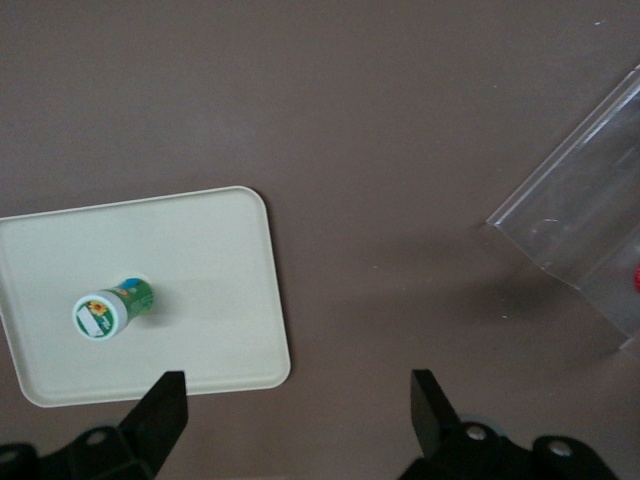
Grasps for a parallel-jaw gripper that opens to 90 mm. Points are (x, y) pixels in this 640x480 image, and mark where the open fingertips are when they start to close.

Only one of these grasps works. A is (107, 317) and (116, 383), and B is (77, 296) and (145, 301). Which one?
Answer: B

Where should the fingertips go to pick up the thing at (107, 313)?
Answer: [[94, 282], [128, 336]]

